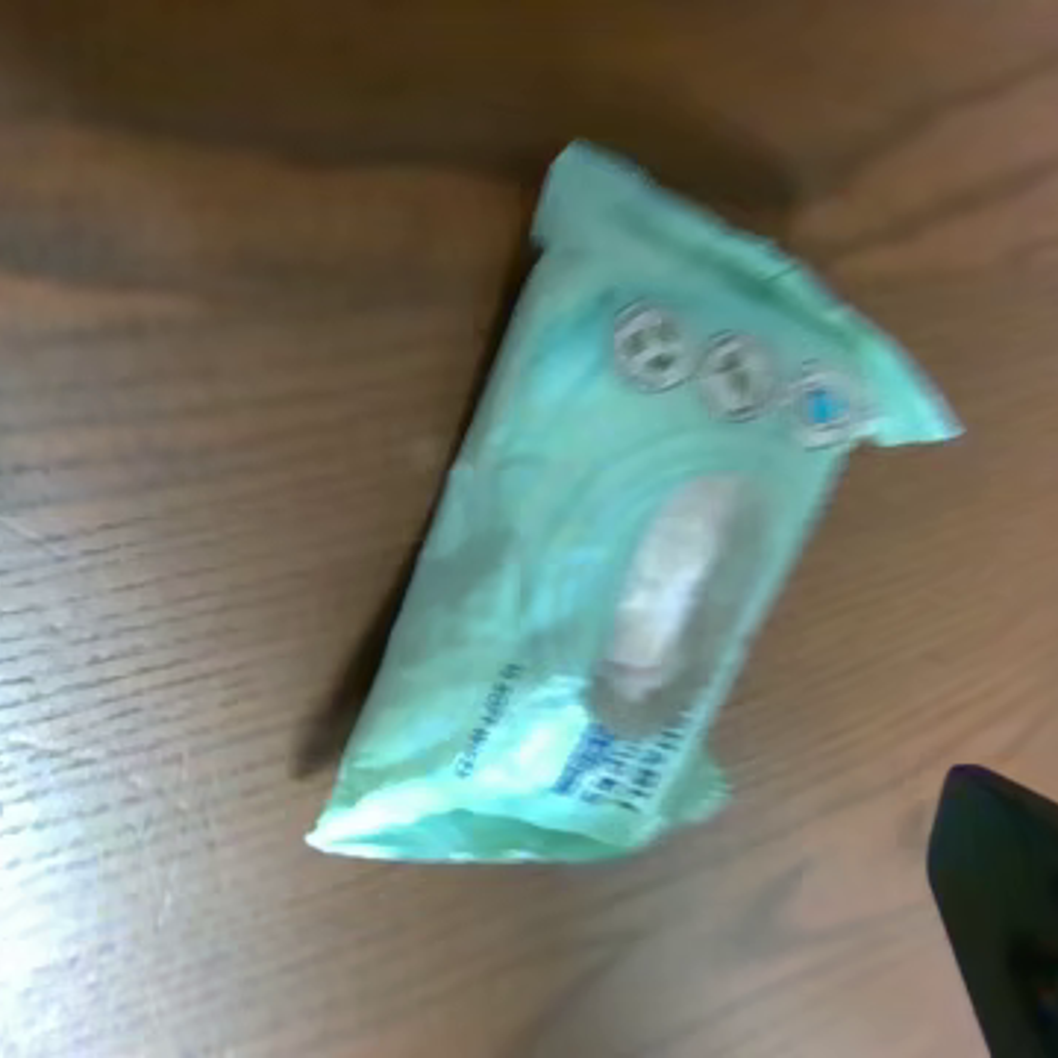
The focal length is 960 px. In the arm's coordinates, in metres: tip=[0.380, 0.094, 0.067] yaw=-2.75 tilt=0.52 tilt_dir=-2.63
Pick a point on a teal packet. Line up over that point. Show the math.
Teal packet: pixel (692, 386)
Going straight down, the gripper lands at: (189, 591)
Offset right in the picture: about 0.077 m
Offset up in the picture: about 0.032 m
Picture right, in the arm's axes = (cos(yaw), sin(yaw)) = (cos(-2.75), sin(-2.75)) = (-0.924, -0.382)
Picture up, in the arm's axes = (-sin(yaw), cos(yaw)) = (0.382, -0.924)
Move = offset right * picture right + offset up * picture up = 0.077 * (-0.924, -0.382) + 0.032 * (0.382, -0.924) = (-0.059, -0.059) m
New position = tip + move = (0.380, 0.094) + (-0.059, -0.059) = (0.321, 0.035) m
Length of the move = sqrt((-0.059)^2 + (-0.059)^2) = 0.083 m
Lined up already (within 0.02 m)? 0.083 >= 0.02, so no
